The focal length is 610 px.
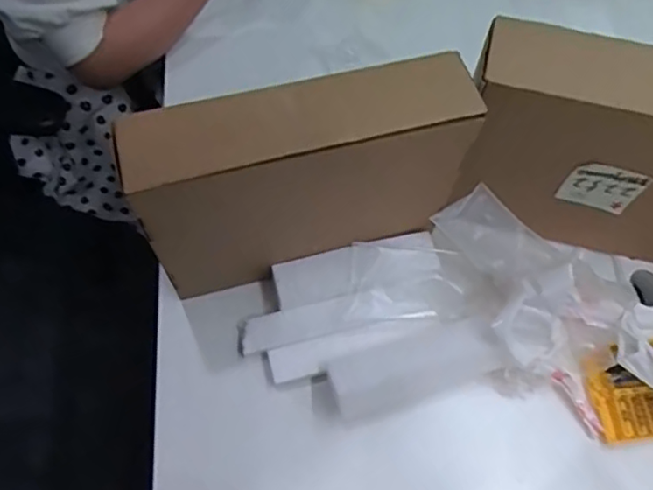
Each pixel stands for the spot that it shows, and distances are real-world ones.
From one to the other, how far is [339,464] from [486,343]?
0.22 m

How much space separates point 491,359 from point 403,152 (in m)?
0.29

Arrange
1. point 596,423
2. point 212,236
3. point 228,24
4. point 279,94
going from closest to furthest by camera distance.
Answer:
point 279,94
point 212,236
point 596,423
point 228,24

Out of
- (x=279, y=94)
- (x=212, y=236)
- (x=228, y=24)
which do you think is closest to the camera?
(x=279, y=94)

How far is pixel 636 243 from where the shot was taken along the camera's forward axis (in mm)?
743

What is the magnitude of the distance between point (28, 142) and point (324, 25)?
0.69 meters

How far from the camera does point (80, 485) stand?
1553mm

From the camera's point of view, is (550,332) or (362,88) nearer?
(362,88)

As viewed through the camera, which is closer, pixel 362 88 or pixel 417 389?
pixel 362 88

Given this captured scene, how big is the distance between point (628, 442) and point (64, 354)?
50.66 inches

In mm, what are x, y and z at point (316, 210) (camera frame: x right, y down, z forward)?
(-11, -37, 662)

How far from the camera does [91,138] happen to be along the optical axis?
46.76 inches

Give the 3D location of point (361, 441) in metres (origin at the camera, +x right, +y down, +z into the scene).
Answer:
(0.040, 0.226, 0.703)

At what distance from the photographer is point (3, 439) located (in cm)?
150.9

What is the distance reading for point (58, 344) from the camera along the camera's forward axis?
149.7 cm

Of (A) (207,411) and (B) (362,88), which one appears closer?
(B) (362,88)

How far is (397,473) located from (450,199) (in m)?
0.32

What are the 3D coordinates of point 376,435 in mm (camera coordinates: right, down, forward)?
(58, 219, 704)

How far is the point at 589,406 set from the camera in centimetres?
70.8

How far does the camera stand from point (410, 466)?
69.3 cm

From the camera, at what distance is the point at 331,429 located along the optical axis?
70.9 cm

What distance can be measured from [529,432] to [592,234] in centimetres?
25.3

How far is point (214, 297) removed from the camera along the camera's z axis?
0.77m
